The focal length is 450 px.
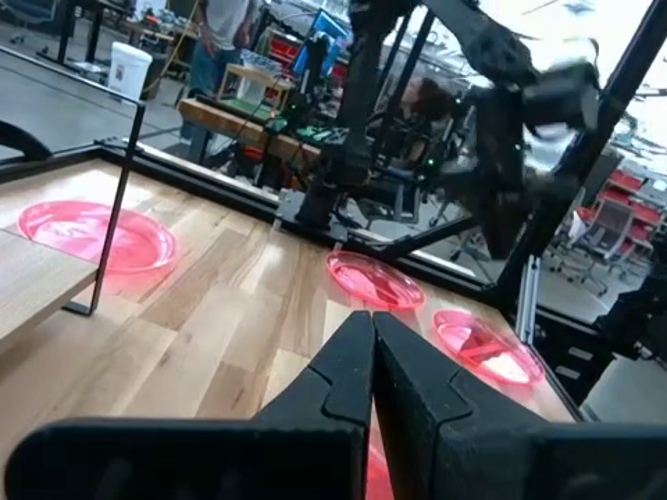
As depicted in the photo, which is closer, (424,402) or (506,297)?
(424,402)

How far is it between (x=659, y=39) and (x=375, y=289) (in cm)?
55.5

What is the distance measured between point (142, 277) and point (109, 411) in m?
0.192

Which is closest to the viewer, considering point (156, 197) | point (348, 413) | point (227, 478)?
point (227, 478)

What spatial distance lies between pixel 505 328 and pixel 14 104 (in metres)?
4.327

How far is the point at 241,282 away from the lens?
534 millimetres

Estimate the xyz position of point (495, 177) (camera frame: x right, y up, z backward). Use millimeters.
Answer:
(191, 86, -530)

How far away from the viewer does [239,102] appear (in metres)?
2.083

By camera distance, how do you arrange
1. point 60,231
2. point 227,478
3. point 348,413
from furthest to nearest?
point 60,231 > point 348,413 > point 227,478

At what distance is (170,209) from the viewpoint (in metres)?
0.658

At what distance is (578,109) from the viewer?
1.583 feet

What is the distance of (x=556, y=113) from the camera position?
0.497m

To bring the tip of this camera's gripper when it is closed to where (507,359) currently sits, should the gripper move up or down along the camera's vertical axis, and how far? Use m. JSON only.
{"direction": "down", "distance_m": 0.131}

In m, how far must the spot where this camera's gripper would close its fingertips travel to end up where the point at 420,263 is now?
0.728

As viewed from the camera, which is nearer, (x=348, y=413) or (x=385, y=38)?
(x=348, y=413)

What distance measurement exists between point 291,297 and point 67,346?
10.13 inches

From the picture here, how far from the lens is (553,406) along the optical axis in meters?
0.540

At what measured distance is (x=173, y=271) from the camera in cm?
49.6

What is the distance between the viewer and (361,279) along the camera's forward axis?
672 millimetres

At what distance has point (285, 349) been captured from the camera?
0.440m

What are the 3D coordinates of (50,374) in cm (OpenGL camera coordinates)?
(-19.4, -8.5, -30.6)

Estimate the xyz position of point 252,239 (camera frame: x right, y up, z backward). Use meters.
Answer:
(-0.121, 0.015, -0.669)

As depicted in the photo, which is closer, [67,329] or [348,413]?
[348,413]

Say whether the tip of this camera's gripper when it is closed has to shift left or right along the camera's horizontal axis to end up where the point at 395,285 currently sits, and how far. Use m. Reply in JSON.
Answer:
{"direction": "right", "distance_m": 0.085}

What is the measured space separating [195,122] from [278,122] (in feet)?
1.154

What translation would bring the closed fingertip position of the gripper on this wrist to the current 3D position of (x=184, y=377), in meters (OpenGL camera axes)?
(-0.128, -0.080, -0.244)

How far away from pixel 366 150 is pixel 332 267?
199 millimetres
